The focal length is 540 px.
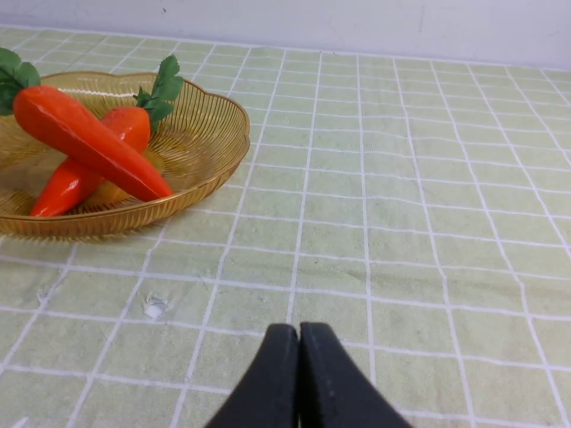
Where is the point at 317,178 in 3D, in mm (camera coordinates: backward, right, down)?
(-459, 27, -31)

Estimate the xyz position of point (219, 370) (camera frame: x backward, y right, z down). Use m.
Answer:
(-0.286, -0.035, 0.083)

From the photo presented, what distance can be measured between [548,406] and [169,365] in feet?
0.649

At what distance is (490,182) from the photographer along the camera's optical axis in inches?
18.36

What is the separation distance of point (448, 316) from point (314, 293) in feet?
0.270

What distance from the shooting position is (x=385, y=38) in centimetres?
73.5

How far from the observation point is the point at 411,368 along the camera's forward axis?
0.293 m

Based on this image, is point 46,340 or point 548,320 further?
point 548,320

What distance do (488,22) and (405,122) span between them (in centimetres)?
25.4

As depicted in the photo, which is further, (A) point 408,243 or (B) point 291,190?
(B) point 291,190

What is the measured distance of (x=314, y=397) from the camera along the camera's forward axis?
0.287ft

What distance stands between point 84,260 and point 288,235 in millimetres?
139

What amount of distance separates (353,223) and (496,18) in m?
0.453

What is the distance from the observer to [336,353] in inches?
3.87

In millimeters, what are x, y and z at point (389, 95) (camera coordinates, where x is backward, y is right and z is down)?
(-619, 118, -135)

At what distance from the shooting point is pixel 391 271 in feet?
1.182

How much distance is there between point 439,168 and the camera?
0.483 meters

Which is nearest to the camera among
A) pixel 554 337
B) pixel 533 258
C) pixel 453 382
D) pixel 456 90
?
pixel 453 382

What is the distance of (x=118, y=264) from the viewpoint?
1.160ft

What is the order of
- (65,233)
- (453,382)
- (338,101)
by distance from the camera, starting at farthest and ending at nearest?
(338,101), (65,233), (453,382)

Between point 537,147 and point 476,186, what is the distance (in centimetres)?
11.3

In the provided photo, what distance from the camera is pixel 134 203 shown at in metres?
0.407

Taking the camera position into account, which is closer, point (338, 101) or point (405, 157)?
point (405, 157)
